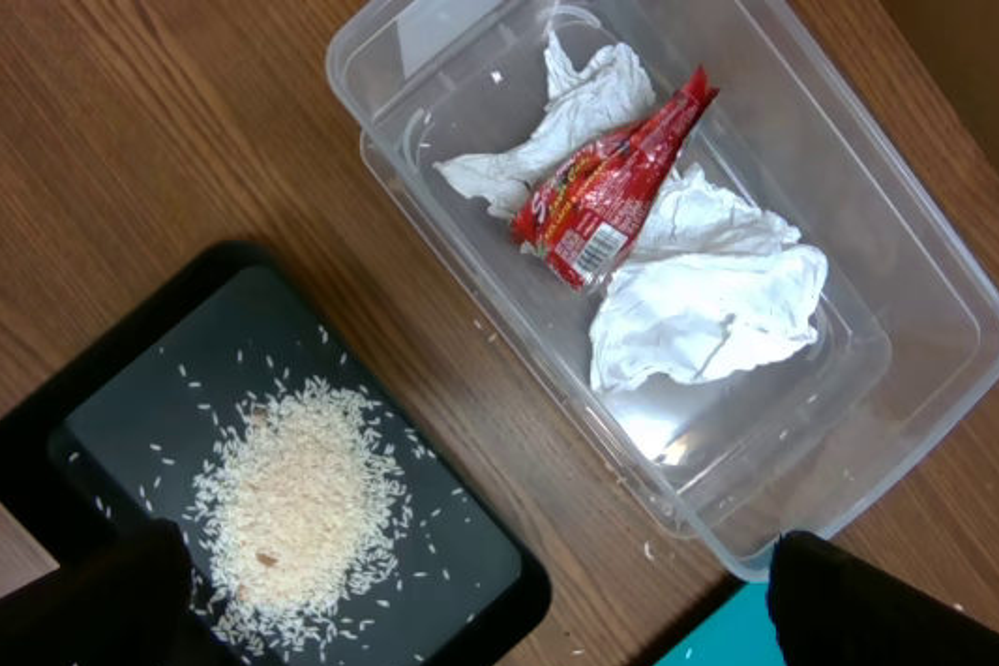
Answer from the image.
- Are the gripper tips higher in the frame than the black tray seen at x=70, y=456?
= no
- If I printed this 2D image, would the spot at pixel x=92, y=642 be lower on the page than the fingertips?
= yes
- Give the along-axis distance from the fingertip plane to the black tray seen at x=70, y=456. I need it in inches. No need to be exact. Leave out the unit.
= 8
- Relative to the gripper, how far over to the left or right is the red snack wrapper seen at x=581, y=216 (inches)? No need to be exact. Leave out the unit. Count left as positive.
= -2
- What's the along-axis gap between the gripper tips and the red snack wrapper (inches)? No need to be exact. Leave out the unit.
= 11
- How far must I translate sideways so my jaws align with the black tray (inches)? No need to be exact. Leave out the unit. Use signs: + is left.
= +9
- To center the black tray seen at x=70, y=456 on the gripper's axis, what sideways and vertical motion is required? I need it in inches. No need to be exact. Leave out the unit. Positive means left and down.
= +9, +5
